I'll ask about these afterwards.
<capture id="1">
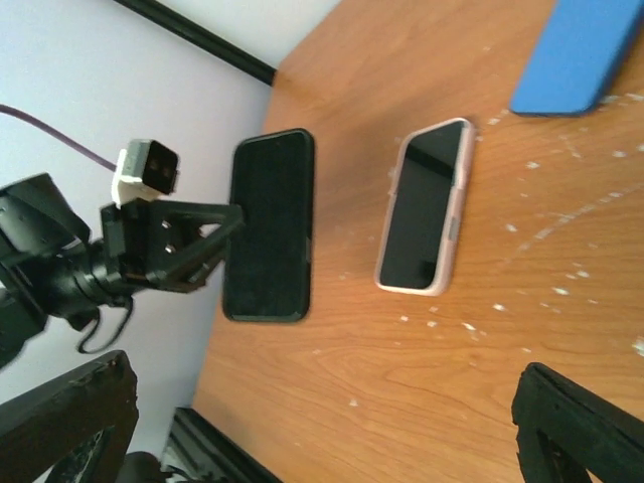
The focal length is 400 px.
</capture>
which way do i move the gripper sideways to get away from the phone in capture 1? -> Left.
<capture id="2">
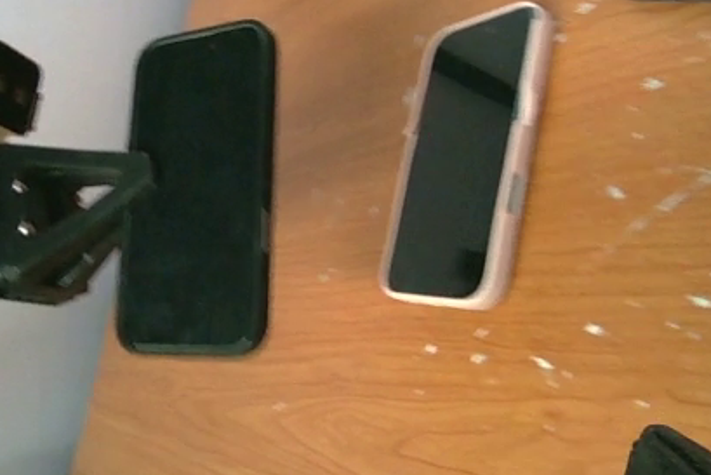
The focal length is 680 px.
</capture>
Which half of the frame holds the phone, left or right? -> Right.
